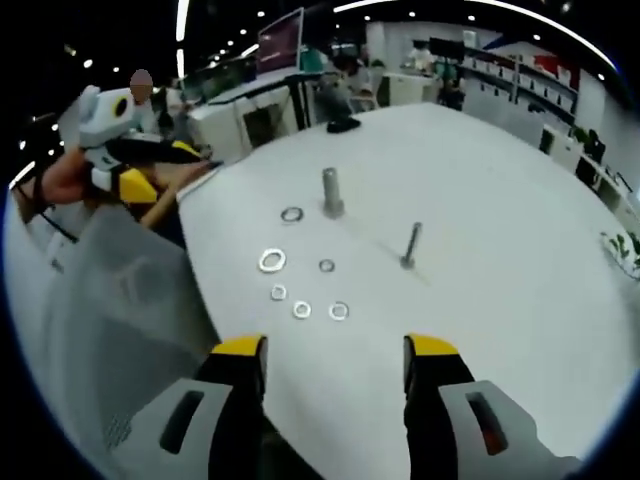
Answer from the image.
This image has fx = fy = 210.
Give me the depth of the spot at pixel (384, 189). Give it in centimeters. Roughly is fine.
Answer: 33 cm
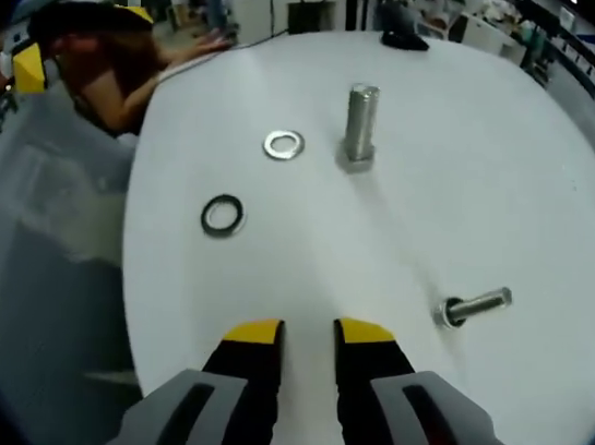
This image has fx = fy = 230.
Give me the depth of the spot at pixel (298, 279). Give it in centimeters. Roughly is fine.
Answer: 14 cm
